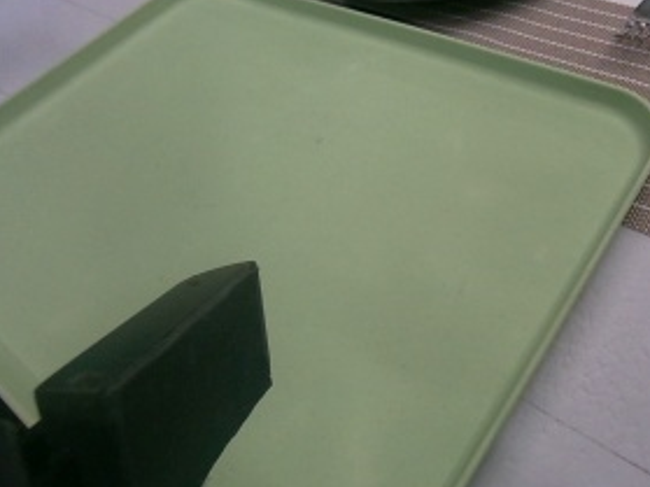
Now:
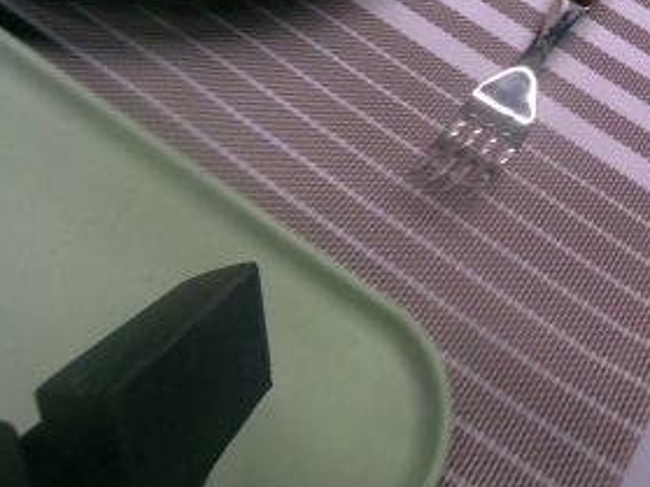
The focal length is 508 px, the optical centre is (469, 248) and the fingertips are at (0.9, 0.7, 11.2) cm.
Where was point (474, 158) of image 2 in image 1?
[642, 39]
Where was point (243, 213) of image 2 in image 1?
[519, 67]
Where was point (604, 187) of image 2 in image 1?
out of view
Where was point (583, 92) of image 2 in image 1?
out of view
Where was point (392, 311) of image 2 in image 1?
[616, 94]
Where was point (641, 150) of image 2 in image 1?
out of view
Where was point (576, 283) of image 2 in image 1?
out of view
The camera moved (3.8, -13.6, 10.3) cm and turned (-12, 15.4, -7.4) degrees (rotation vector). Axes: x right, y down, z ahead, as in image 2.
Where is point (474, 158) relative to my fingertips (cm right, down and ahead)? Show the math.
Same point in image 1: (642, 39)
Lens distortion: small
With the camera's turn undone = (642, 39) rotated by (12, -15.4, 7.4) degrees = (543, -63)
Shift in y = -63 − 158 = -221 px
Pixels from centre = -63 − 248 = -311 px
Depth = (focal length × move down − pixels from centre × move ahead) / shift = (508 × (-13.6) − (-311) × 10.3) / (-221) = (-6908.8 − (-3203.3)) / (-221) = -3705.5 / (-221) = 16.8 cm
Right of the camera = (x − centre x) × depth / focal length = (474 − 469) × 16.8 / 508 = 0.2 cm
Down from the camera = (y − centre y) × depth / focal length = (158 − 248) × 16.8 / 508 = -3.0 cm
From the fingertips = (right, down, depth) − fingertips = (0.2, -3.0, 16.8) − (0.9, 0.7, 11.2) = (-0.7, -3.7, 5.6) cm
Is that point where the fingertips would close? no
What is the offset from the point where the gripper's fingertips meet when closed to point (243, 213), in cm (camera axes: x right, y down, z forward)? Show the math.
Same point in image 1: (519, 67)
Lens distortion: small
With the camera's turn undone = (519, 67) rotated by (12, -15.4, 7.4) degrees = (412, -66)
Shift in y = -66 − 213 = -279 px
Pixels from centre = -66 − 248 = -314 px
Depth = (focal length × move down − pixels from centre × move ahead) / shift = (508 × (-13.6) − (-314) × 10.3) / (-279) = (-6908.8 − (-3234.2)) / (-279) = -3674.6 / (-279) = 13.2 cm
Right of the camera = (x − centre x) × depth / focal length = (243 − 469) × 13.2 / 508 = -5.9 cm
Down from the camera = (y − centre y) × depth / focal length = (213 − 248) × 13.2 / 508 = -0.9 cm
From the fingertips = (right, down, depth) − fingertips = (-5.9, -0.9, 13.2) − (0.9, 0.7, 11.2) = (-6.8, -1.6, 2.0) cm
Is that point where the fingertips would close? no
